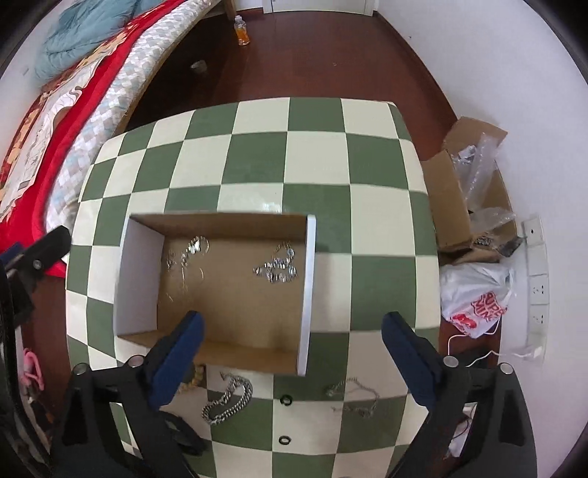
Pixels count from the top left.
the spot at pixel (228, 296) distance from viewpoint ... 22.8 cm
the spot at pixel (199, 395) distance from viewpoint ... 20.7 cm
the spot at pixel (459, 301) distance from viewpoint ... 50.6 cm
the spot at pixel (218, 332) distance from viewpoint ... 22.2 cm
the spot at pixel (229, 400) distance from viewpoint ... 20.5 cm
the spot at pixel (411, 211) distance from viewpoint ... 23.8 cm
